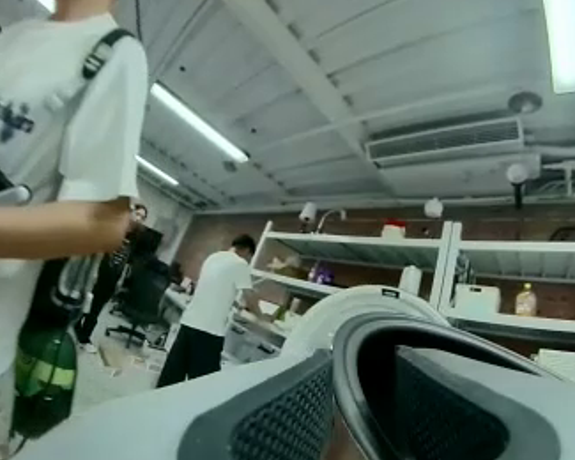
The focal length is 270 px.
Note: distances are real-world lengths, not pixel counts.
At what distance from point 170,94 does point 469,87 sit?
2522 millimetres

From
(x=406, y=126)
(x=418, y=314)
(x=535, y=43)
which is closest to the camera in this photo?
(x=418, y=314)

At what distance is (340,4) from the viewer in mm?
1329

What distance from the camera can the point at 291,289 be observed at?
2.731 meters

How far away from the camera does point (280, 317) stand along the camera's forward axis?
2.479 meters

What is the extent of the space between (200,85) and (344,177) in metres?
1.940

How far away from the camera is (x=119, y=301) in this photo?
130.79 inches

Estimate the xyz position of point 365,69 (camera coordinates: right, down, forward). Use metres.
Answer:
(0.519, -1.182, 1.708)

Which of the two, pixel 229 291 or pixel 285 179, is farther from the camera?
pixel 285 179

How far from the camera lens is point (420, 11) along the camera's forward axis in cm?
113.2

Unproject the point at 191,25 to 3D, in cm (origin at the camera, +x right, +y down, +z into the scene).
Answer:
(-89.1, -167.3, 194.3)

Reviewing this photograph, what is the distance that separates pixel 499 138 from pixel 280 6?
175.2 cm

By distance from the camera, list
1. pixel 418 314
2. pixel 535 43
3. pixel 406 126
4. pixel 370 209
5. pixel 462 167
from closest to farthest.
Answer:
pixel 418 314 → pixel 535 43 → pixel 462 167 → pixel 406 126 → pixel 370 209

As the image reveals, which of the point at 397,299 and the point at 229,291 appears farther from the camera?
the point at 229,291

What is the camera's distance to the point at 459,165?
169.7cm

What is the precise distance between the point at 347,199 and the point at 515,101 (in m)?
2.189

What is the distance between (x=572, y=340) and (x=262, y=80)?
10.326 feet

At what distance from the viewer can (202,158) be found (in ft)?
14.409

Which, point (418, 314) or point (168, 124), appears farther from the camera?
point (168, 124)

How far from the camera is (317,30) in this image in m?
1.578

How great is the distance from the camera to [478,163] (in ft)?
5.198

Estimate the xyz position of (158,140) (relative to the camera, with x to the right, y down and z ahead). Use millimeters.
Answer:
(-2239, -1470, 4423)

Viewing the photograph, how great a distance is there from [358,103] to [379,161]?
55.2 centimetres
